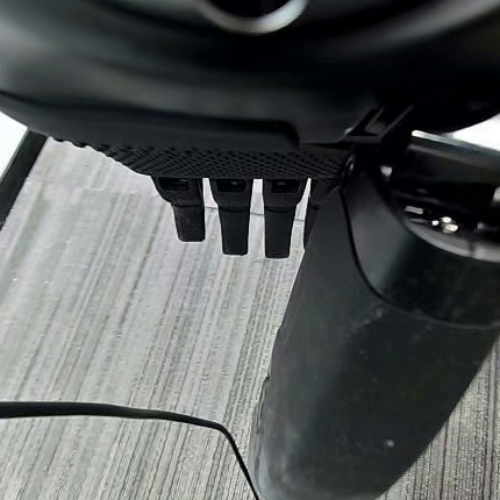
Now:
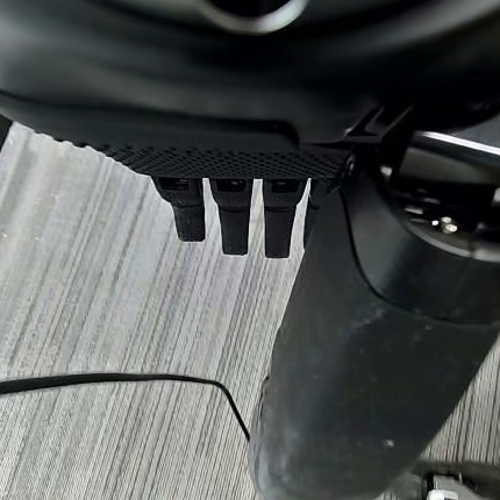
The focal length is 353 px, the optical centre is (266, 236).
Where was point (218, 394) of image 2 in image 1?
[225, 443]
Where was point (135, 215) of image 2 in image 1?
[144, 258]
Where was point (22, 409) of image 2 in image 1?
[21, 459]
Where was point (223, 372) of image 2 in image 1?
[231, 418]
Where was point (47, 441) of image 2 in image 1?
[44, 494]
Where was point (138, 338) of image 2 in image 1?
[143, 382]
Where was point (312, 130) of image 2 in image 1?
on the gripper
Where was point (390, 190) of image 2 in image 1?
on the gripper
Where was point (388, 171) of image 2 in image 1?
on the gripper
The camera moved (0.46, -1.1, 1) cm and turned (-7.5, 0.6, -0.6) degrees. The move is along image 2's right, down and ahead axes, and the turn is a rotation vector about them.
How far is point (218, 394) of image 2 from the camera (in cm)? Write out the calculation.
Same point in image 1: (225, 443)
Lens distortion: small
With the camera's turn undone = (225, 443) rotated by (7.5, -0.6, 0.6) degrees = (222, 385)
Disparity in y = 385 - 394 = -9 px, too small to triangulate
Estimated depth ≈ 51.3 cm
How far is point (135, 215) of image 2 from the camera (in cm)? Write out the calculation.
Same point in image 1: (144, 258)
Lens distortion: small
With the camera's turn undone = (144, 258) rotated by (7.5, -0.6, 0.6) degrees = (140, 210)
Disparity in x = 140 - 135 = 5 px, too small to triangulate
Estimated depth ≈ 60.5 cm
